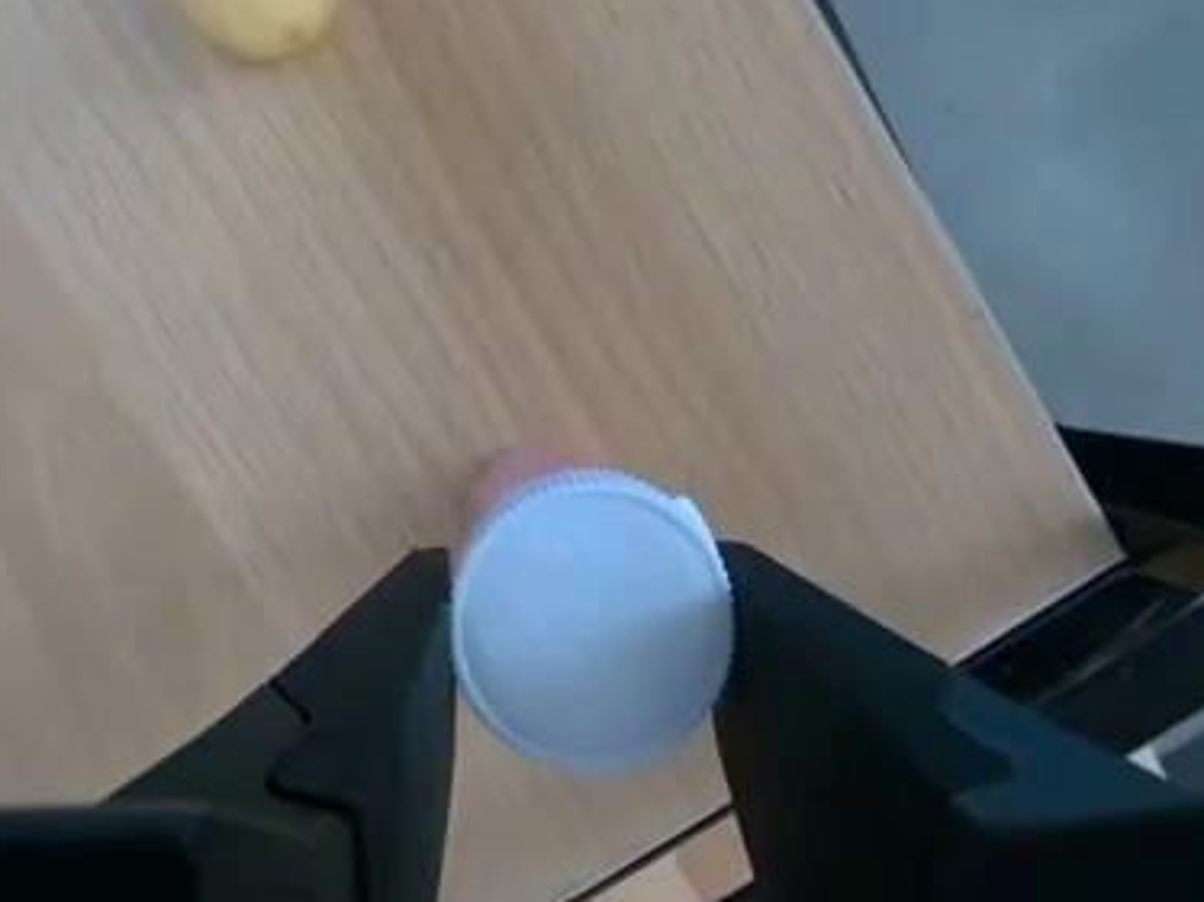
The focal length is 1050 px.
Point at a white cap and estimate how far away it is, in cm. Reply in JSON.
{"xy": [593, 600], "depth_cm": 9.3}
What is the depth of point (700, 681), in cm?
9.2
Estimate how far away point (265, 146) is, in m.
0.155
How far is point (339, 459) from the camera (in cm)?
15.7
